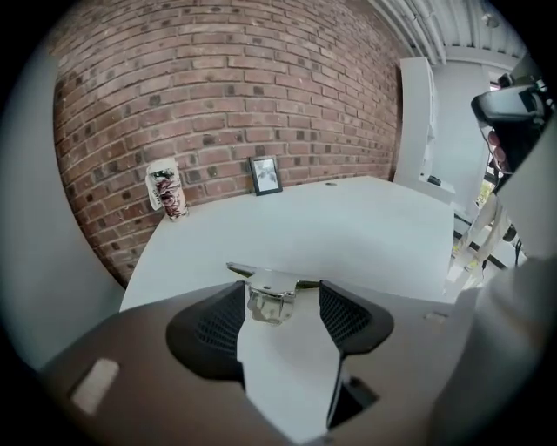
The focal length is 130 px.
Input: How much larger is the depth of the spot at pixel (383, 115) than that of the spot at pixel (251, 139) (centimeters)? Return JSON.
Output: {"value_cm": 25.3}
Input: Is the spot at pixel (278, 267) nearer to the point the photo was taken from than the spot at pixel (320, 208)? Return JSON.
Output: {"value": true}
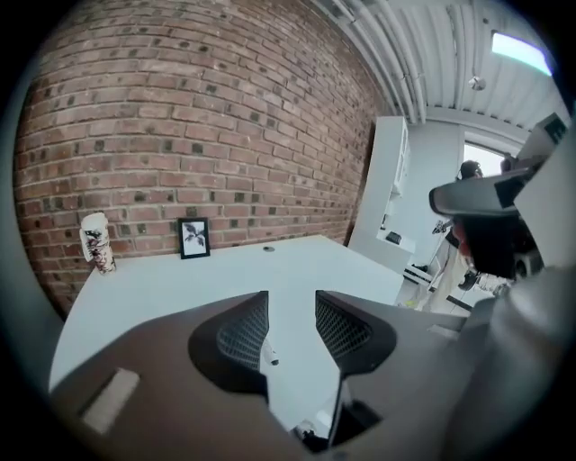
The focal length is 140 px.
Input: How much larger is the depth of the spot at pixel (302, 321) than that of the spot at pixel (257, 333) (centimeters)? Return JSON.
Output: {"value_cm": 21.9}
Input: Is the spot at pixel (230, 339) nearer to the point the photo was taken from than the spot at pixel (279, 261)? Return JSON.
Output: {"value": true}
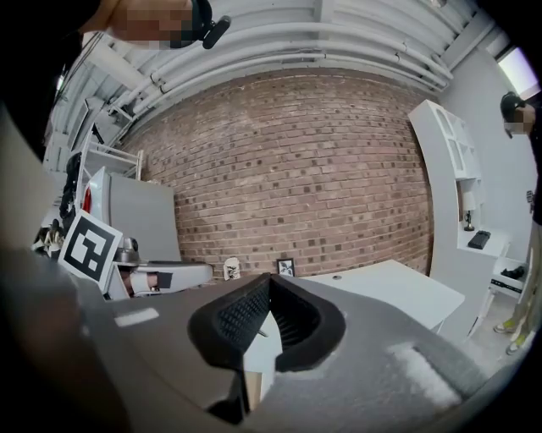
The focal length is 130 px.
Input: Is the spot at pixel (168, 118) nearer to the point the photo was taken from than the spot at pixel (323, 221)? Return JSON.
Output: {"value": false}
